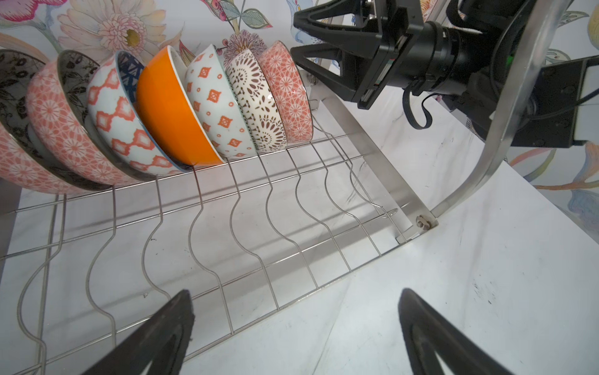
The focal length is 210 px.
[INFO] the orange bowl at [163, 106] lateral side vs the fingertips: Left.
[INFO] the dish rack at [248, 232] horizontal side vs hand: Left.
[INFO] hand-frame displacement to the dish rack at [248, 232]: 5.7 cm to the left, 7.2 cm down and 13.4 cm forward.
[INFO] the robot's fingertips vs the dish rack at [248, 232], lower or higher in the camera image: Lower.
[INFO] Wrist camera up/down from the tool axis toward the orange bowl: Up.
